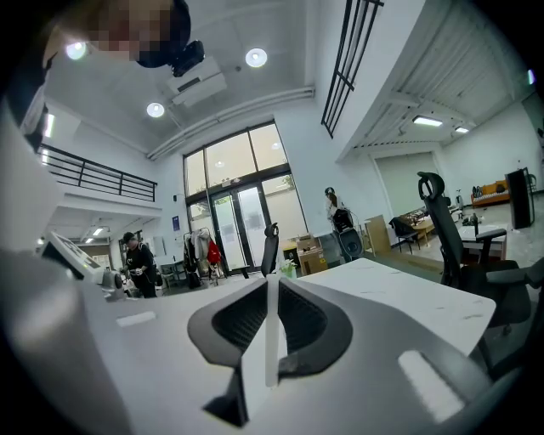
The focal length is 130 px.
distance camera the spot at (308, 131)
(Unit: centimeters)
approximately 311.6 cm
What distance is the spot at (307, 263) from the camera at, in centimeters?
approximately 224.3 cm
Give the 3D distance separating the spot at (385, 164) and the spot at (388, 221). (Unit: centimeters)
approximately 157.4 cm
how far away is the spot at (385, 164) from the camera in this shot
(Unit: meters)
approximately 2.734 m
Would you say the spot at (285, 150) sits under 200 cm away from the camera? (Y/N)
N
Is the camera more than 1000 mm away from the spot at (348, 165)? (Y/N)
Y
